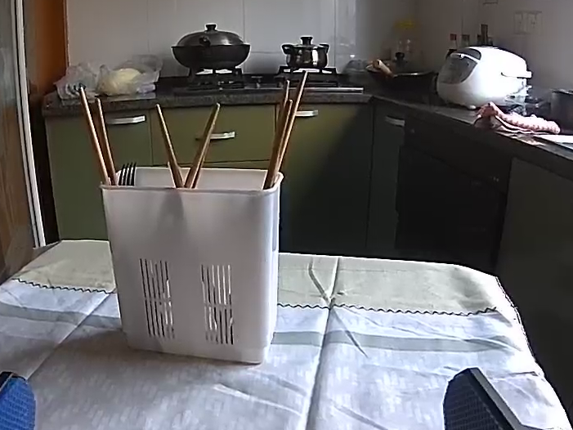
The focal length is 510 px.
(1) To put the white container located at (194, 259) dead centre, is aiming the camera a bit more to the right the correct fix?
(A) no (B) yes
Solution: (A) no
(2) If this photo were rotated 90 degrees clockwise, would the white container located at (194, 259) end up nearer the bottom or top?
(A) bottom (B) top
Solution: (B) top
